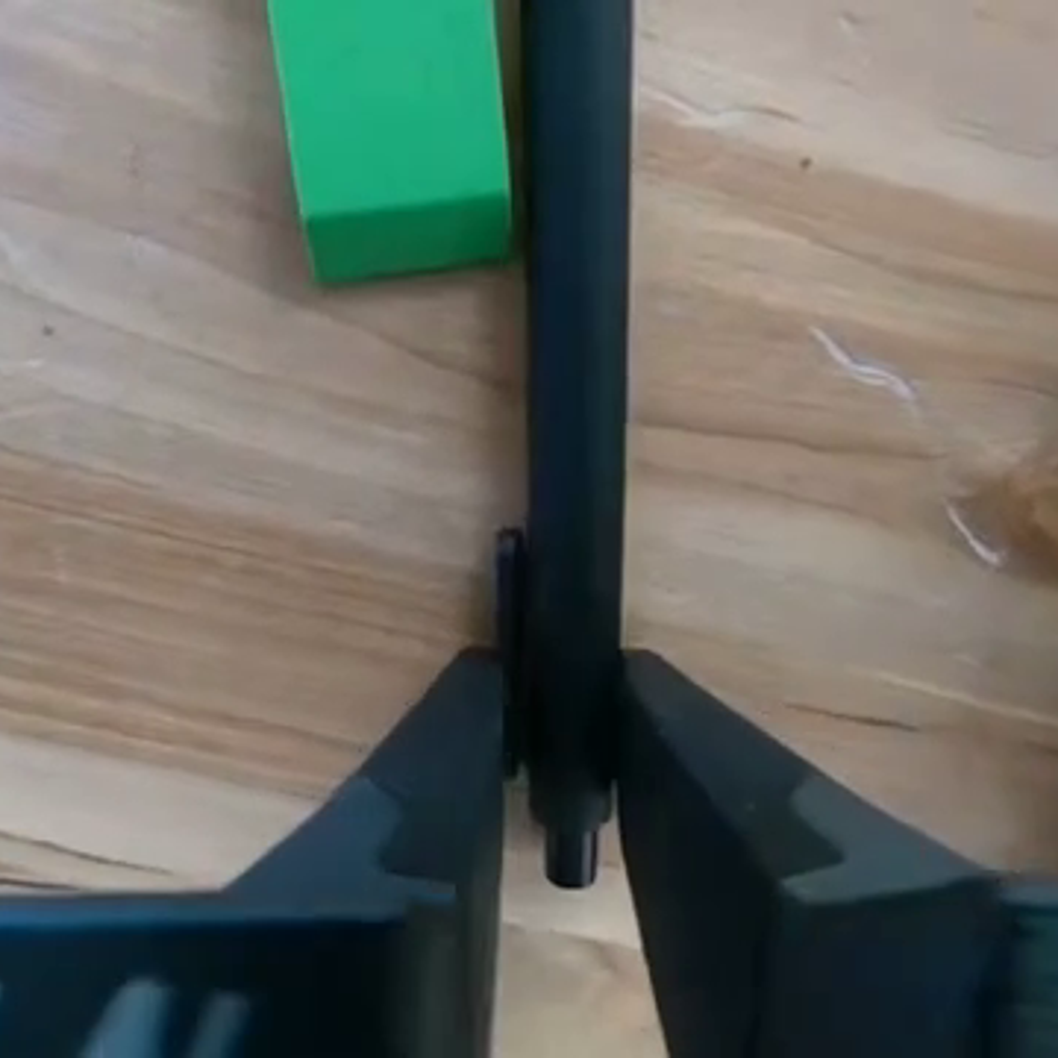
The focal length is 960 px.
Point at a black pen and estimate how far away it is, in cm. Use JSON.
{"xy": [574, 354], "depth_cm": 8.9}
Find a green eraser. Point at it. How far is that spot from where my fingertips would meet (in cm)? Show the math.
Where the fingertips would meet: pixel (567, 694), depth ≈ 10.9 cm
Green eraser: pixel (389, 127), depth ≈ 8.1 cm
Forward = object depth − fingertip depth = 8.1 − 10.9 = -2.8 cm
Right of the fingertips ≈ -1.8 cm
Down from the fingertips ≈ -5.3 cm
Total distance = √(forward² + right² + down²) = √((-2.8)² + (-1.8)² + (-5.3)²) = 6.3 cm
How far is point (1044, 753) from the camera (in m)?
0.116
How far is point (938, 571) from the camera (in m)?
0.107
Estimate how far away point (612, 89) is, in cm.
8.4
